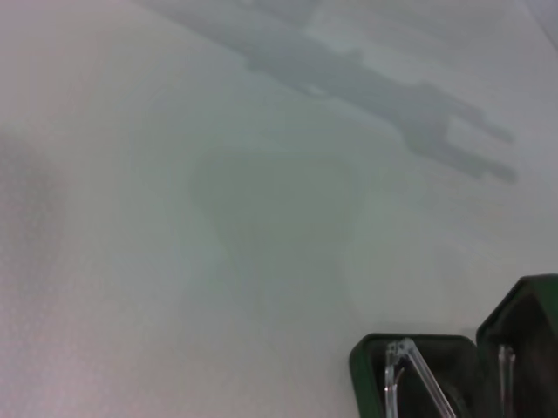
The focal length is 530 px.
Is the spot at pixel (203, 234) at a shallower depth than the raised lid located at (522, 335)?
No.
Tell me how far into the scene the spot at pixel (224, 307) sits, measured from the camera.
25 cm.
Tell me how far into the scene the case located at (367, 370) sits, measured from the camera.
23 cm.
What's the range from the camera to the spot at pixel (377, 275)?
29 cm.
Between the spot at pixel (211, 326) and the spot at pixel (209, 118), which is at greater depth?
The spot at pixel (209, 118).
